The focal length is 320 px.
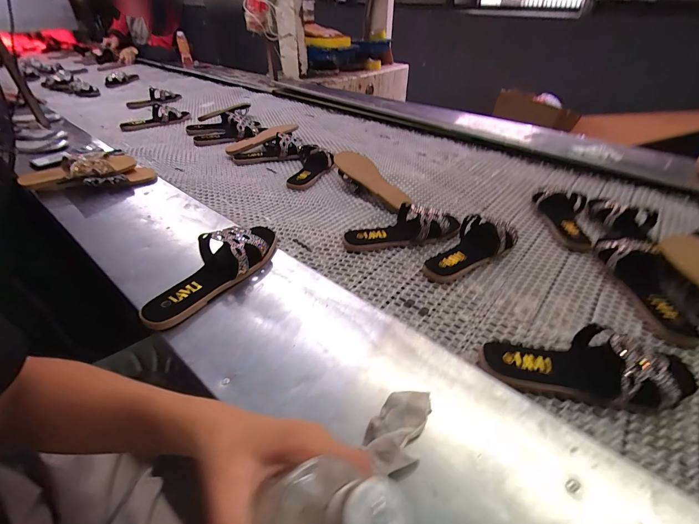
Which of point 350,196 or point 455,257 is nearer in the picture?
point 455,257

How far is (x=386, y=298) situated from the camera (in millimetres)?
532

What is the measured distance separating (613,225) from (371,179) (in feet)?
1.777

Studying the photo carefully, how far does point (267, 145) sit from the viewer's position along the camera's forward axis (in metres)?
1.069

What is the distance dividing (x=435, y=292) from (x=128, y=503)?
19.77 inches

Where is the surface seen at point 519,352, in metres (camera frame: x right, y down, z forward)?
(0.222, 0.118, 0.418)

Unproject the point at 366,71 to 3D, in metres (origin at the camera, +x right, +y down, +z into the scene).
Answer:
(0.113, -1.252, 2.098)

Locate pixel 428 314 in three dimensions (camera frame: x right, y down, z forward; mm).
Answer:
(126, 83, 507)

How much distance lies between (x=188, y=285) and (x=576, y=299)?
631mm

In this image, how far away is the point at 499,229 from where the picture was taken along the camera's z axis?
1.940 ft

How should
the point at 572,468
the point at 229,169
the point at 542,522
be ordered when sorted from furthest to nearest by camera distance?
the point at 229,169
the point at 572,468
the point at 542,522

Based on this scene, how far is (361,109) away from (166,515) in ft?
4.640

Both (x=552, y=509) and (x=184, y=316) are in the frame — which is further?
(x=184, y=316)

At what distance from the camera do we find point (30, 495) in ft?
1.097

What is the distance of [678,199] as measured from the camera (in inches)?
31.23

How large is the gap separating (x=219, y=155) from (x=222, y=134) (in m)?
0.195

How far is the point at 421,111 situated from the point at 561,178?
59.6 cm

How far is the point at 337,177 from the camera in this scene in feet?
2.931

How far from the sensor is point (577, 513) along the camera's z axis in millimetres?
291

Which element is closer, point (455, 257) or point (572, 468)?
point (572, 468)

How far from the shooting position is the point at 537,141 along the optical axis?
1086 mm

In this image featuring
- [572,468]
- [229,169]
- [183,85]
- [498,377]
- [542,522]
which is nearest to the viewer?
[542,522]

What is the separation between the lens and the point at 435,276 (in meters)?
0.564
